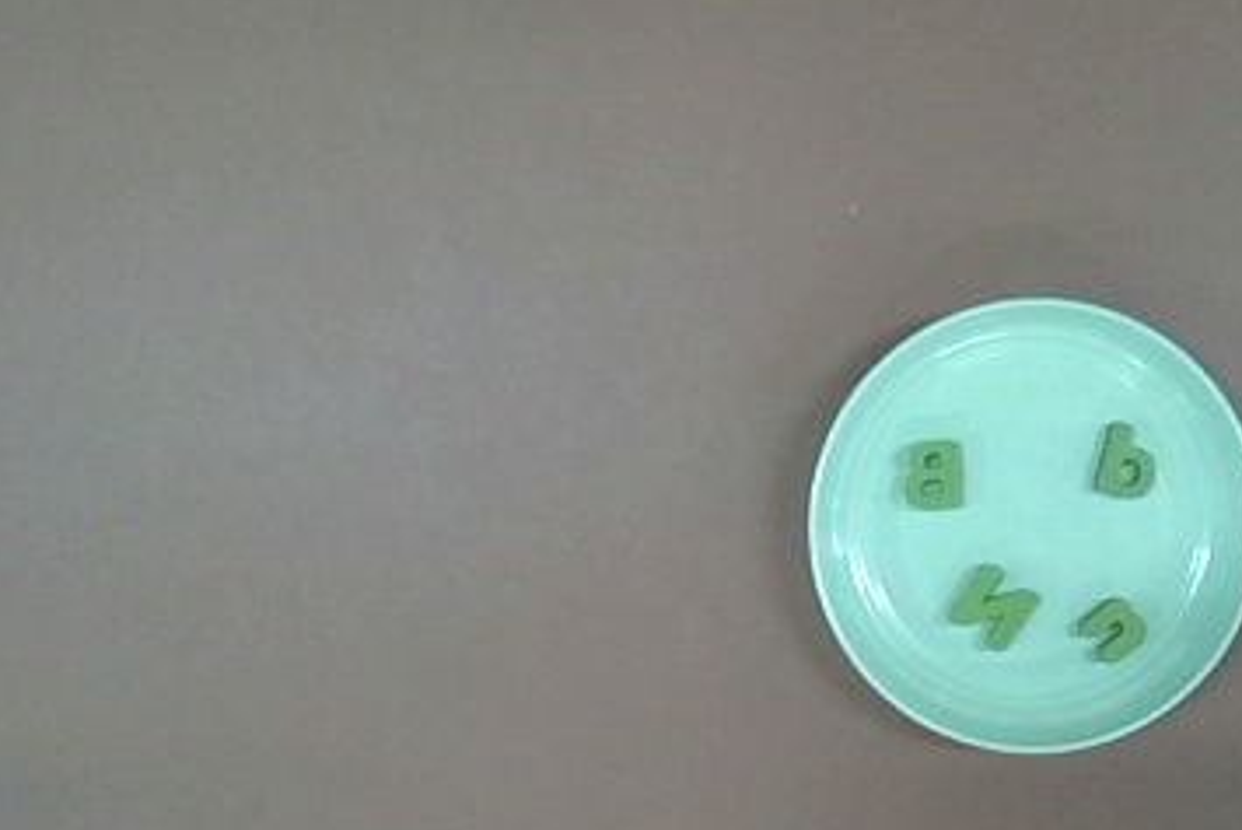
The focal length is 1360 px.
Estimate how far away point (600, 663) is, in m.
0.62
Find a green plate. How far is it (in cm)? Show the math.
Position in the image: (1040, 443)
Opposite edges: (1035, 299), (1035, 751)
Span in the image = 751 - 299 = 452 px
Physical span ≈ 20.0 cm
Distance = focal length * physical span / span in the image = 1360 * 20.0 / 452 = 60.2 cm
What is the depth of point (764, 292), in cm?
61.6
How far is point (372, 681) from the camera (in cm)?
62.3
